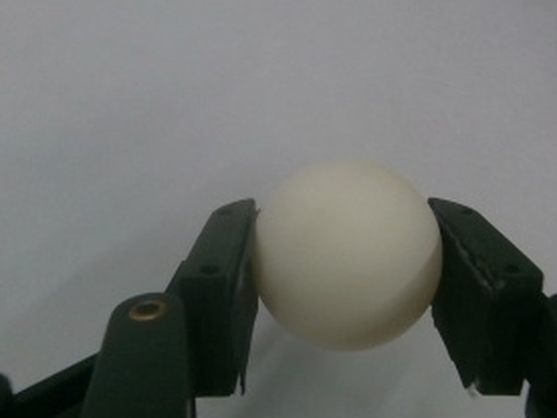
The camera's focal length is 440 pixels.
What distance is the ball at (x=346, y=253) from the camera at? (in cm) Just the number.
6.7

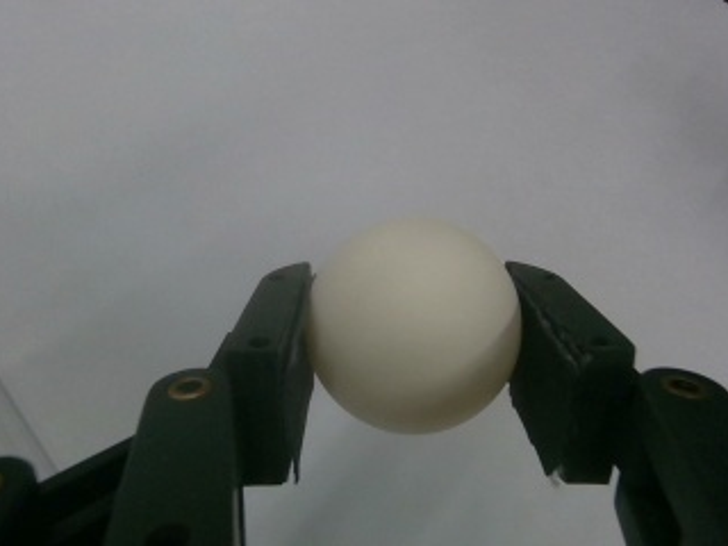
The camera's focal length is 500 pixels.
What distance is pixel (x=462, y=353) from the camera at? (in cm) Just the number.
7.0

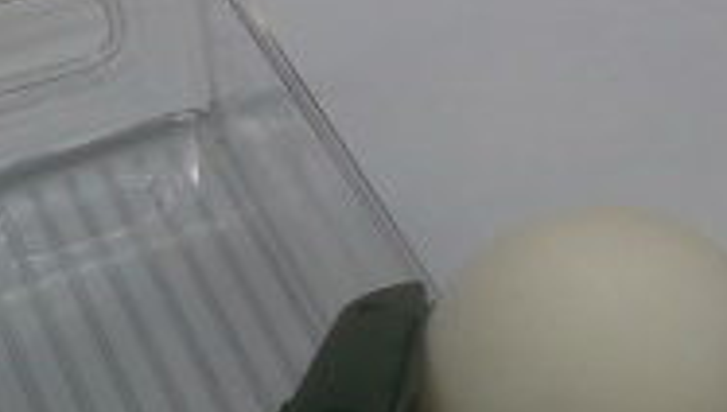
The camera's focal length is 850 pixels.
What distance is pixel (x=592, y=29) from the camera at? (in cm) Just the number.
32.3

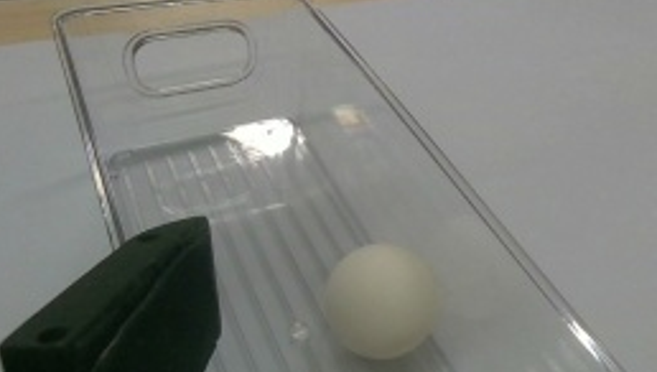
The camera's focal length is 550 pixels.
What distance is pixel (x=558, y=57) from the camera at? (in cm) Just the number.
36.9

